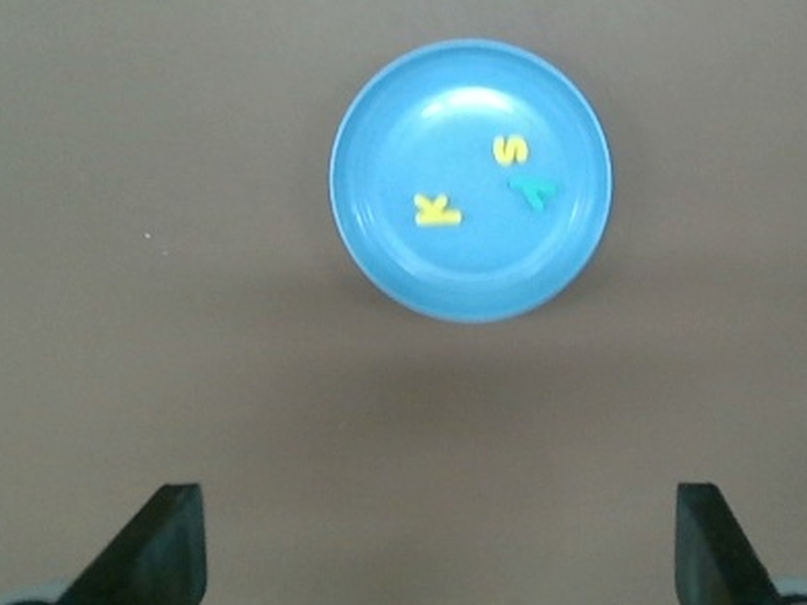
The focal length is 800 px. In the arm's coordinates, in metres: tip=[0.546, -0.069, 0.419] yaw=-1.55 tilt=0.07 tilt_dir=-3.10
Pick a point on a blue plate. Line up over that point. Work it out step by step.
Blue plate: at (471, 160)
Going straight down, the gripper lands at: (478, 191)
Offset right in the image ≈ -0.005 m
Offset up in the image ≈ 0.022 m
Image right, in the arm's axes = (cos(yaw), sin(yaw)) = (cos(-1.55), sin(-1.55)) = (0.021, -1.000)
Image up, in the arm's axes = (-sin(yaw), cos(yaw)) = (1.000, 0.021)
Move = offset right × image right + offset up × image up = -0.005 × (0.021, -1.000) + 0.022 × (1.000, 0.021) = (0.022, 0.005) m
Target = tip + move = (0.546, -0.069) + (0.022, 0.005) = (0.568, -0.064) m
Distance to move = √(0.022² + 0.005²) = 0.023 m
Lined up already (within 0.02 m)? 0.023 ≥ 0.02, so no
